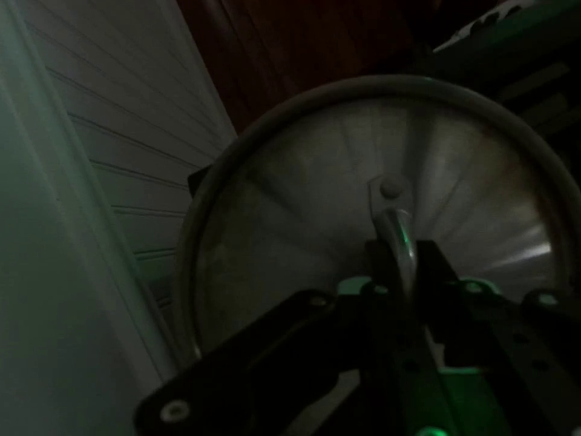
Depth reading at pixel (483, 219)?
That's 18.1 centimeters.
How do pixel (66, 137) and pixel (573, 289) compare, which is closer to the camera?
Pixel (573, 289) is nearer the lens.
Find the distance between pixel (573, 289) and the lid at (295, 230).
~12.1 centimeters
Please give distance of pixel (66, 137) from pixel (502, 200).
Close to 32.6 centimeters.
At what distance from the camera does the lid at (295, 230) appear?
The camera is 19.2 centimeters from the lid at (295, 230).
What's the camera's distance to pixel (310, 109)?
Close to 19.3 centimeters.
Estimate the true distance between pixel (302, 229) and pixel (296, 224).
It comes to 0.4 centimeters.
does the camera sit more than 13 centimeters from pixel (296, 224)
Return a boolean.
True
